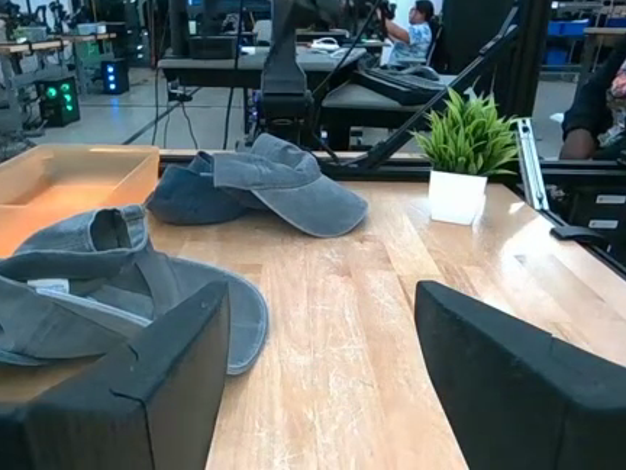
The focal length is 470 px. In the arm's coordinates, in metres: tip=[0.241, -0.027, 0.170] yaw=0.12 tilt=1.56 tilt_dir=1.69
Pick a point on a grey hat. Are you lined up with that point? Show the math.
Grey hat: at (274, 171)
Where the gripper would land if lowered straight down: below the image
Error right in the image: about -0.007 m
Error up in the image: about 0.439 m
Image right, in the arm's axes = (cos(yaw), sin(yaw)) = (cos(0.12), sin(0.12)) = (0.993, 0.120)
Image up, in the arm's axes = (-sin(yaw), cos(yaw)) = (-0.120, 0.993)
Move = error right * image right + error up * image up = -0.007 * (0.993, 0.120) + 0.439 * (-0.120, 0.993) = (-0.060, 0.435) m
Goal = tip + move = (0.241, -0.027) + (-0.060, 0.435) = (0.181, 0.408) m
Length of the move = sqrt((-0.060)^2 + 0.435^2) = 0.439 m
Lined up (within 0.02 m)? 0.439 >= 0.02, so no
